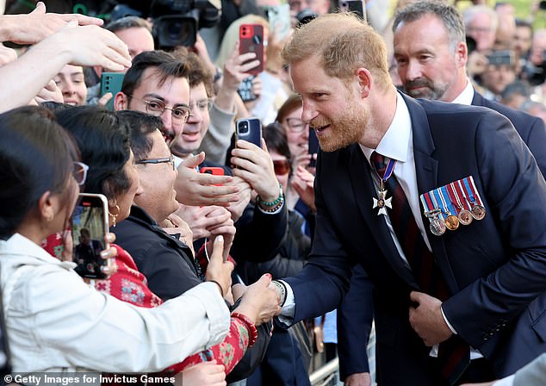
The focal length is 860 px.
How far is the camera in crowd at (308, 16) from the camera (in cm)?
463.7
